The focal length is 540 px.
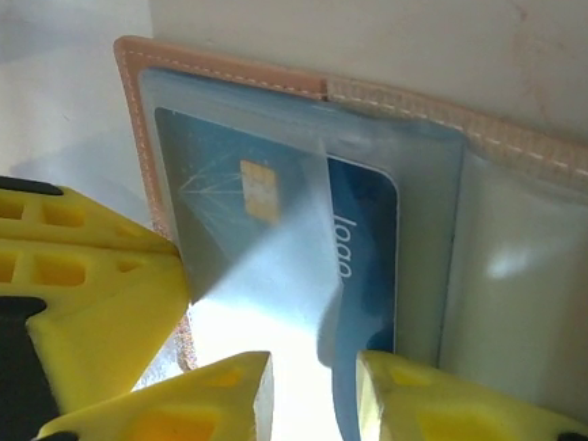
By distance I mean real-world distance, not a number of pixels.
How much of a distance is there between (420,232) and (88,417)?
5.0 centimetres

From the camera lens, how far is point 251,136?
0.09 m

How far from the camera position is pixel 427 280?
79mm

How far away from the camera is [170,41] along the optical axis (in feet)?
0.36

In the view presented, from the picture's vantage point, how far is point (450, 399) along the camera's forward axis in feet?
0.24

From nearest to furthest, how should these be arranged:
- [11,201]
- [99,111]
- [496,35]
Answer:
[496,35], [11,201], [99,111]

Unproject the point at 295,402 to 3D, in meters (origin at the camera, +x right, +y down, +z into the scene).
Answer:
(0.000, 0.040, 0.119)

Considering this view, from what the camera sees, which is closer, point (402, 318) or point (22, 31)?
point (402, 318)

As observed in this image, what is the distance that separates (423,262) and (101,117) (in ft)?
0.35

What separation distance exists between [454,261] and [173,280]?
0.223 ft

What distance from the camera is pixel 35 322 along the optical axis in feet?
0.31

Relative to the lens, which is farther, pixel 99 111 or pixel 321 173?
pixel 99 111

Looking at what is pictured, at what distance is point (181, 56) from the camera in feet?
0.34

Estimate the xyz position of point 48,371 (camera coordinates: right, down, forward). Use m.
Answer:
(-0.045, 0.027, 0.100)

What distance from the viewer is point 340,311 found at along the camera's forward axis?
9.1 centimetres

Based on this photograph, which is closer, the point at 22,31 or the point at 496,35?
the point at 496,35

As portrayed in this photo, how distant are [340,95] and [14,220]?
3.11 inches

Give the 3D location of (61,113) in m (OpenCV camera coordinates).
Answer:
(-0.072, -0.034, 0.166)

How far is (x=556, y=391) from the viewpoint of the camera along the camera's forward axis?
0.256 feet

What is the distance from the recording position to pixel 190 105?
96 mm

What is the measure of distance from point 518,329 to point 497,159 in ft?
0.09

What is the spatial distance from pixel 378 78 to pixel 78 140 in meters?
0.12

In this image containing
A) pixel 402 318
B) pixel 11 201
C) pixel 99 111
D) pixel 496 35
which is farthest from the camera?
pixel 99 111
